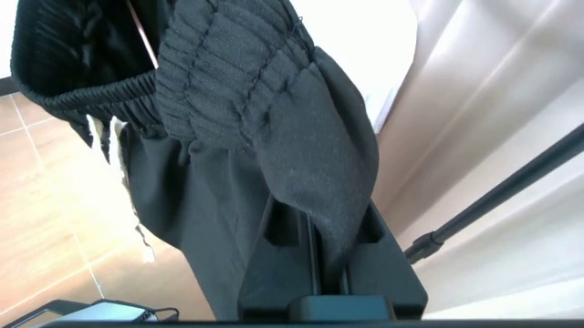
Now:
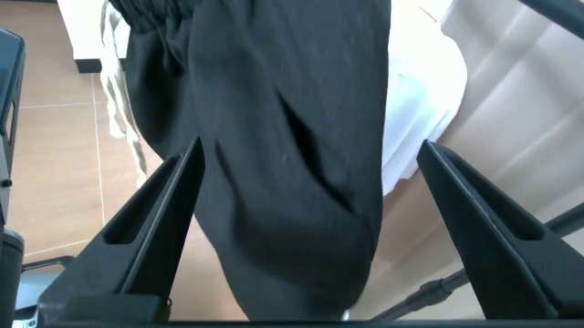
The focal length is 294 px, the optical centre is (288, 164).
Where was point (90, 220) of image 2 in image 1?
[66, 254]
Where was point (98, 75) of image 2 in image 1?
[17, 94]
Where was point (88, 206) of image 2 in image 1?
[58, 240]
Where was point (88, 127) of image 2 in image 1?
[27, 156]
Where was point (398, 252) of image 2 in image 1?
[381, 202]
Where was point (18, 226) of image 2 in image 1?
out of view
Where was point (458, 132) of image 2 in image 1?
[417, 77]
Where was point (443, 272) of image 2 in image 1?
[427, 211]
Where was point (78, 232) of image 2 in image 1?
[56, 270]
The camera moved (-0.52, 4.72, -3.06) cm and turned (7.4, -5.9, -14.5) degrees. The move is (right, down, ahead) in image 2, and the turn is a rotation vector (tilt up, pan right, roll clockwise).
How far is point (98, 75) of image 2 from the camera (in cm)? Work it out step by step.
Match in image 1: (17, 94)
Lens distortion: too large to triangulate
Depth ≈ 163.6 cm
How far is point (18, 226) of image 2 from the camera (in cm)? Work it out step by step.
Match in image 1: out of view, so can't triangulate
Depth ≈ 104.5 cm
